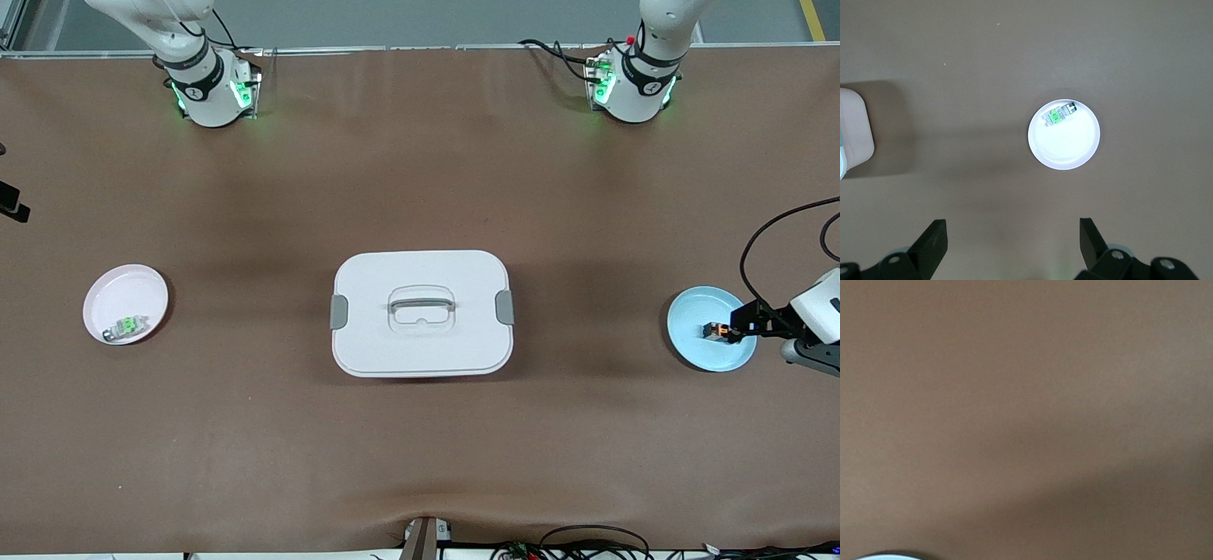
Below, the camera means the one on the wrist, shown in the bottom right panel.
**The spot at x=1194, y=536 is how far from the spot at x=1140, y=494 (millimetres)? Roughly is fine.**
about 66 millimeters

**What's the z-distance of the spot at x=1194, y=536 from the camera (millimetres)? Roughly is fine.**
about 439 millimeters

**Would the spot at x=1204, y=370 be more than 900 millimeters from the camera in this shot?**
no

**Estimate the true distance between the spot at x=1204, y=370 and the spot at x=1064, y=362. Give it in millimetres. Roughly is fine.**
about 135 millimeters

